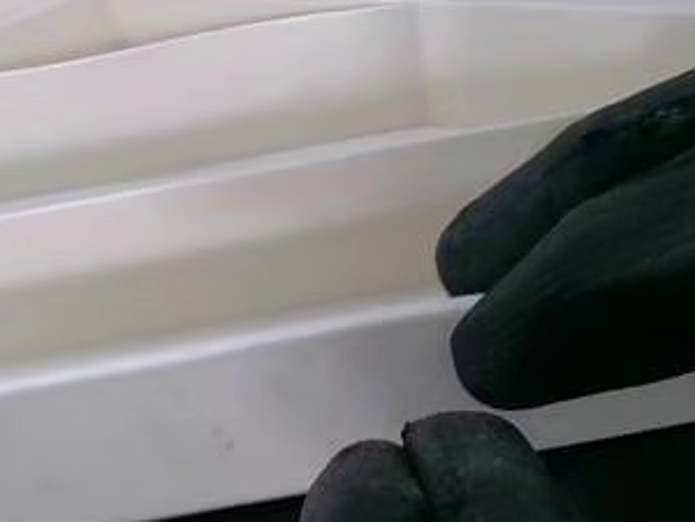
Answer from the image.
From the camera's viewpoint, the farther of the surface at [31, 82] and the surface at [369, 219] is the surface at [31, 82].
From the camera's viewpoint, the farther of the surface at [140, 61] and the surface at [288, 363] is the surface at [140, 61].
From the camera's viewpoint, the farther of the surface at [652, 112] and the surface at [631, 281] is the surface at [652, 112].
Along the camera's viewing axis, the surface at [172, 506] is 0.149 metres out.
Taking depth into account, the surface at [631, 281] and the surface at [369, 219] are 0.061 metres apart.
The Euclidean distance from the surface at [288, 363] to the surface at [652, 112] measures 0.066 metres.
